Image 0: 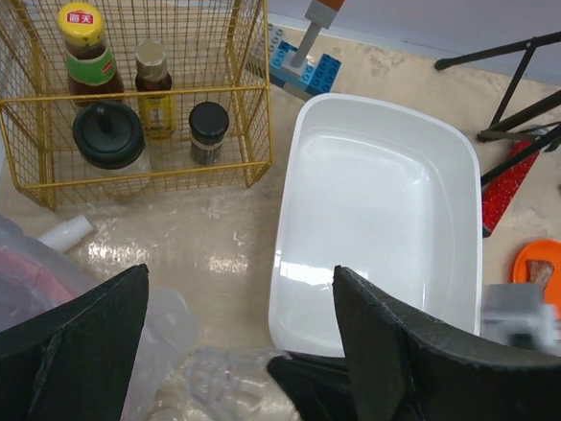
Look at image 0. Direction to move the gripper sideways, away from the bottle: right.
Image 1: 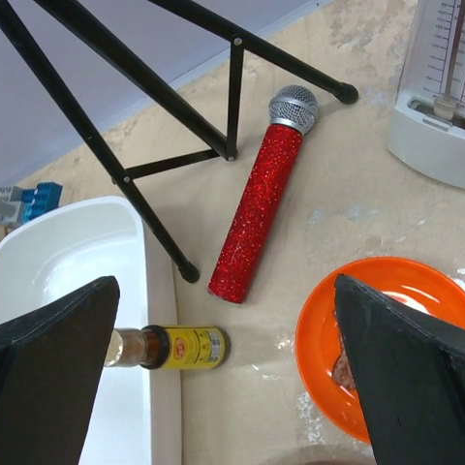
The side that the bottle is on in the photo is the left.
